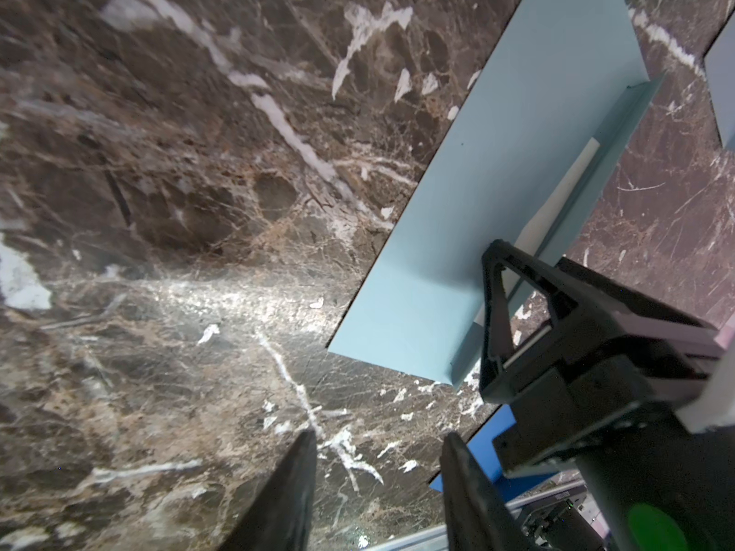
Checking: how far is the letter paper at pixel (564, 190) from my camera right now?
0.189 m
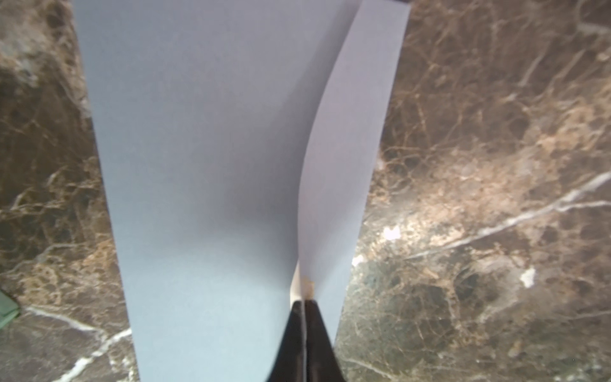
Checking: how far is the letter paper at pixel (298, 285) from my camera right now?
0.106 m
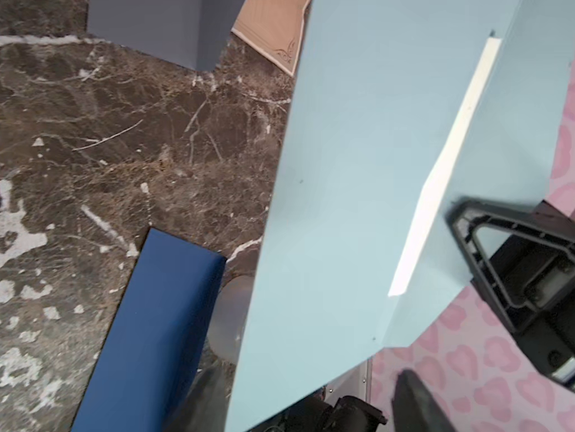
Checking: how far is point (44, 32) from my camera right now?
0.283 m
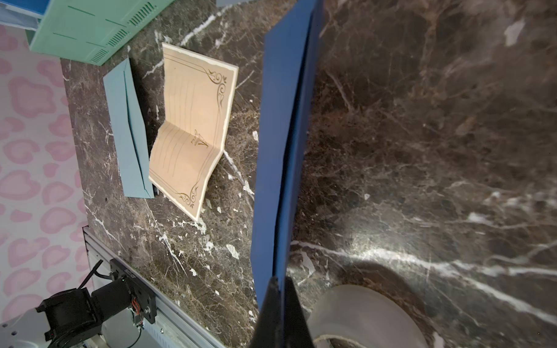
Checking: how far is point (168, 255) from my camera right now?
0.369 m
